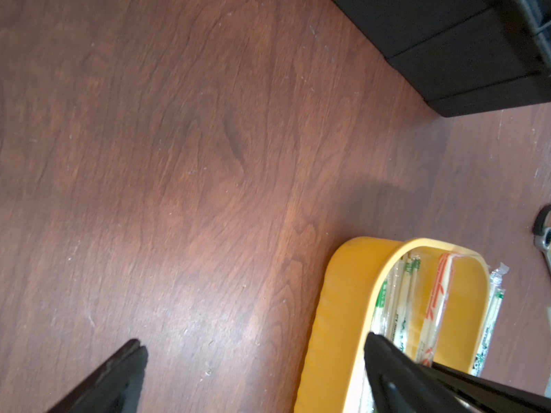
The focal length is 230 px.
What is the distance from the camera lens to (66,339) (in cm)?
13.7

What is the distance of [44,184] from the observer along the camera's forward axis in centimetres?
12.5

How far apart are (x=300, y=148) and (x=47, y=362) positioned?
0.224 metres

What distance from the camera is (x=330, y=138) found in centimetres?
21.4

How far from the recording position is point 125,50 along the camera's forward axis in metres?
0.137

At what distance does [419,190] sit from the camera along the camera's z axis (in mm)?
278

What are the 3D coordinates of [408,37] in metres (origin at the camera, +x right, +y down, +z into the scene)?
(0.107, -0.129, 0.199)

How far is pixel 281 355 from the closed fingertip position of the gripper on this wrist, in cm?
14.4

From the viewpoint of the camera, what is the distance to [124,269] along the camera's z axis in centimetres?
14.8

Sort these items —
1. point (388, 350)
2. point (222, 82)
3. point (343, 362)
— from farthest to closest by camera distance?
1. point (343, 362)
2. point (222, 82)
3. point (388, 350)

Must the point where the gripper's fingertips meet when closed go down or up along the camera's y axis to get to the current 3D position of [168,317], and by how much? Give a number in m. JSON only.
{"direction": "down", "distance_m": 0.025}

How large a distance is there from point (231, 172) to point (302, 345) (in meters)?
0.168

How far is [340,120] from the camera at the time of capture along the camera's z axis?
0.217 meters

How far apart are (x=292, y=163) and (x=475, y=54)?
6.15 inches

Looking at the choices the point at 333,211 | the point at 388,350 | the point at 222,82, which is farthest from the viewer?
the point at 333,211

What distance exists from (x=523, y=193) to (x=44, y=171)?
1.912 feet

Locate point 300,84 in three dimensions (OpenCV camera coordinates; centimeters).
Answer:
(2.0, -9.4, 19.4)

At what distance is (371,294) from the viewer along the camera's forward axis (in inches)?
6.97

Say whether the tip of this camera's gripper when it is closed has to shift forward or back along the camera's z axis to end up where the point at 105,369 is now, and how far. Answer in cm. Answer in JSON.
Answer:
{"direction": "back", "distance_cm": 2.8}

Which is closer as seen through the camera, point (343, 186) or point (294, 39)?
point (294, 39)

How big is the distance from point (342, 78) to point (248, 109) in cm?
9.5

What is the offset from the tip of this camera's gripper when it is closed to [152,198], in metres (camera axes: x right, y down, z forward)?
(-0.077, -0.057, 0.058)

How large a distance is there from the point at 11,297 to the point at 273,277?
0.171m

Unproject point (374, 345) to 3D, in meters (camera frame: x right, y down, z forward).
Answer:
(0.038, 0.051, 0.093)

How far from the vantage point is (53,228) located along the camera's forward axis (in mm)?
129

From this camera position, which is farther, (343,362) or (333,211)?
(333,211)
